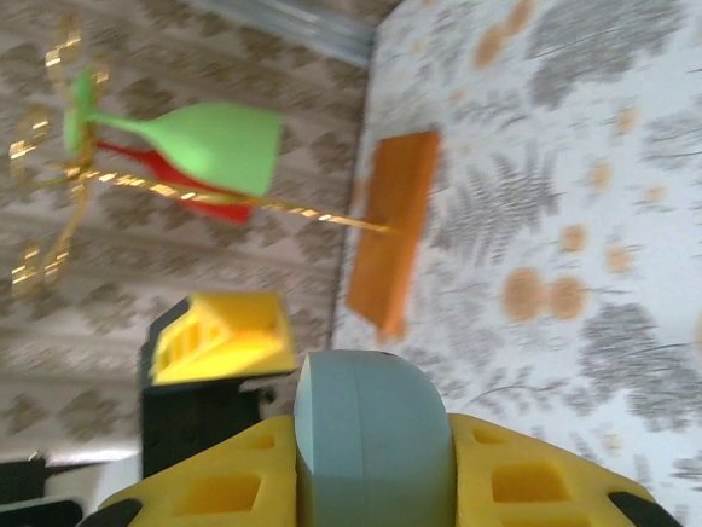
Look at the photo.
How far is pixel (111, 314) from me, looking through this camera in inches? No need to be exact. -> 25 in
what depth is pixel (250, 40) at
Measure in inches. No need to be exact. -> 28 in
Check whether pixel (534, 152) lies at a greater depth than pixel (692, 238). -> yes
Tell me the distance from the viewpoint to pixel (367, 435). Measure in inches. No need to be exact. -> 3 in
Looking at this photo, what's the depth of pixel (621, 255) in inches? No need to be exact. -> 11 in
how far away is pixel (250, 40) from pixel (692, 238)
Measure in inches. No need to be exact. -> 26 in
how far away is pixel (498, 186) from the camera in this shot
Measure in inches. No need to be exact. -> 15 in
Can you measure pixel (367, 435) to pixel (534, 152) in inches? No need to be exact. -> 13 in
